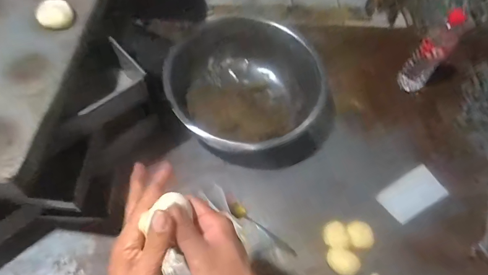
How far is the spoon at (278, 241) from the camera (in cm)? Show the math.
Edges: (232, 204), (294, 256)
Actual size across the line of sight ≈ 17.6 cm
Size in the image = √((294 − 232)² + (256 − 204)²) = 81 px
Focal length ≈ 350 px
Depth = focal length × actual size ÷ size in the image = 350 × 17.6 ÷ 81 = 76.0 cm
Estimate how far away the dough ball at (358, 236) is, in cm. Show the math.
Edges: (360, 220), (360, 248)
Actual size across the line of sight ≈ 5.9 cm
Size in the image = 248 − 220 = 28 px
Depth = focal length × actual size ÷ size in the image = 350 × 5.9 ÷ 28 = 73.8 cm
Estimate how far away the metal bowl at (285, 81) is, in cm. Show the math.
Edges: (164, 92), (331, 93)
Actual size across the line of sight ≈ 39.3 cm
Size in the image = √((331 − 164)² + (93 − 92)²) = 167 px
Depth = focal length × actual size ÷ size in the image = 350 × 39.3 ÷ 167 = 82.4 cm
